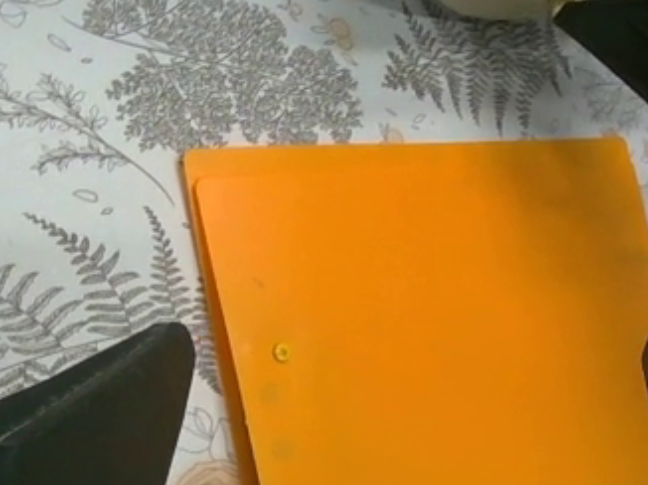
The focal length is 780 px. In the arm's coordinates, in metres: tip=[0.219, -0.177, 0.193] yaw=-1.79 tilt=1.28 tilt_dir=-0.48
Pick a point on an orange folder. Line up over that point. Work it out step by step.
Orange folder: at (436, 313)
Going straight down, the gripper lands at: (103, 409)
Offset right in the picture: about 0.150 m
Offset up in the picture: about 0.057 m
Picture right, in the arm's axes = (cos(yaw), sin(yaw)) = (cos(-1.79), sin(-1.79)) = (-0.217, -0.976)
Picture up, in the arm's axes = (-sin(yaw), cos(yaw)) = (0.976, -0.217)
Move = offset right * picture right + offset up * picture up = 0.150 * (-0.217, -0.976) + 0.057 * (0.976, -0.217) = (0.023, -0.159) m
New position = tip + move = (0.219, -0.177) + (0.023, -0.159) = (0.242, -0.336) m
Length of the move = sqrt(0.023^2 + (-0.159)^2) = 0.161 m
Lined up before the move (within 0.02 m)? 0.161 >= 0.02, so no
